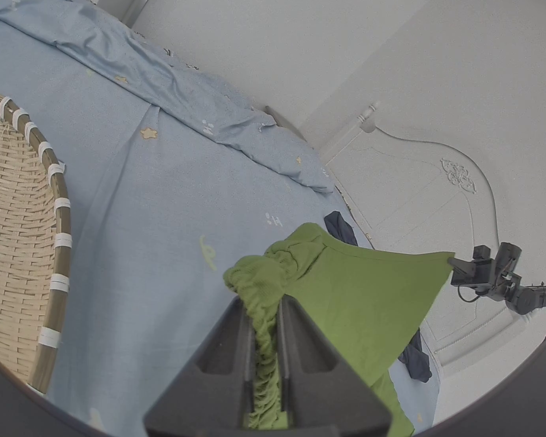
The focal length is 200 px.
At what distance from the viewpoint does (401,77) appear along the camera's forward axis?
1.070 m

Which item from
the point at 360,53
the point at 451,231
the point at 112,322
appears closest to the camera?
the point at 112,322

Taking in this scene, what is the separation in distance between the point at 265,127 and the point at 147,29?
3.709ft

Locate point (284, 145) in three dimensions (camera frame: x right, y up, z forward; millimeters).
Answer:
(44, 259, 700)

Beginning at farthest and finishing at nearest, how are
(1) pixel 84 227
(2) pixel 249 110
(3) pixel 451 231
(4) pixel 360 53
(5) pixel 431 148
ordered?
(4) pixel 360 53 > (5) pixel 431 148 > (3) pixel 451 231 > (2) pixel 249 110 > (1) pixel 84 227

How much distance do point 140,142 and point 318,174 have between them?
2.244ft

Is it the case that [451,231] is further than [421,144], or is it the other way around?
[421,144]

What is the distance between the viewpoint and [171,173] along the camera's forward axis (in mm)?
298

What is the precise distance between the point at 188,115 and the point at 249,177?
0.690 feet

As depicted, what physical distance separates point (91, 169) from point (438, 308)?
3.840 ft

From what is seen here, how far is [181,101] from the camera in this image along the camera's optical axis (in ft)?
1.342

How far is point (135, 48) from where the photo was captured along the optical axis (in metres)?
0.325

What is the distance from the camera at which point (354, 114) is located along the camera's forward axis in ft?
4.320

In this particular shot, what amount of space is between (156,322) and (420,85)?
5.271ft

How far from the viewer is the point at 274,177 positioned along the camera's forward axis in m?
0.610

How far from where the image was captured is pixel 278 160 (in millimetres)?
643

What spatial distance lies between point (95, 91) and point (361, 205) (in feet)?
3.924

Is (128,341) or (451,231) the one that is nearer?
(128,341)

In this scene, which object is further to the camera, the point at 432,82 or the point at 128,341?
the point at 432,82

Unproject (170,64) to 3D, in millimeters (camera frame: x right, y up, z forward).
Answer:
(-313, 460, 472)

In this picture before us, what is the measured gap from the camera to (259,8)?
2.970 ft

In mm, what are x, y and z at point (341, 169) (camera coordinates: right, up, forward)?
(442, 303, 1251)

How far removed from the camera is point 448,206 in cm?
77.8
